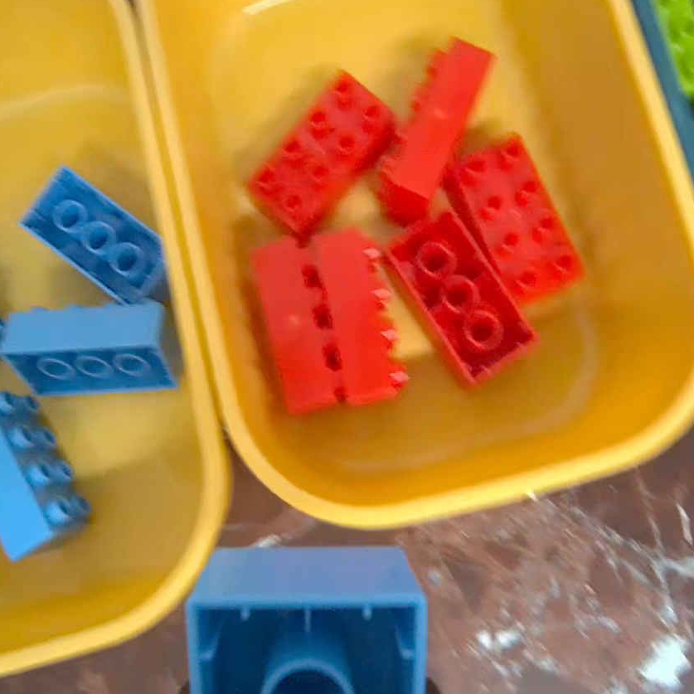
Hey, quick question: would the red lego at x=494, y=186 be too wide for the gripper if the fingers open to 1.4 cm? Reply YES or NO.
YES.
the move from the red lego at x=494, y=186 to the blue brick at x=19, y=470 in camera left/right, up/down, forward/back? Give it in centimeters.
19.1 left, 10.8 down, 1.1 back
